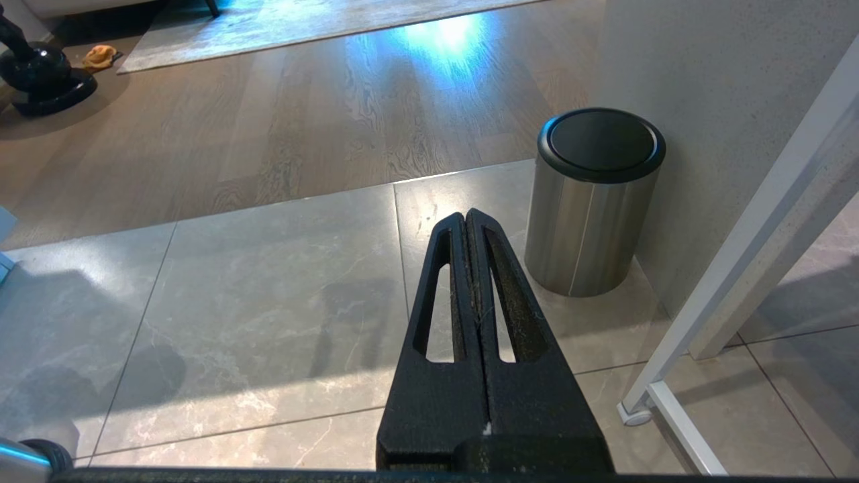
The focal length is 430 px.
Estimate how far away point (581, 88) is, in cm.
135.7
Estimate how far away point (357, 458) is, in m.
0.715
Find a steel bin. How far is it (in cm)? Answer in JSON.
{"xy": [590, 200], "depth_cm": 69.6}
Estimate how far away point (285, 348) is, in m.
0.868
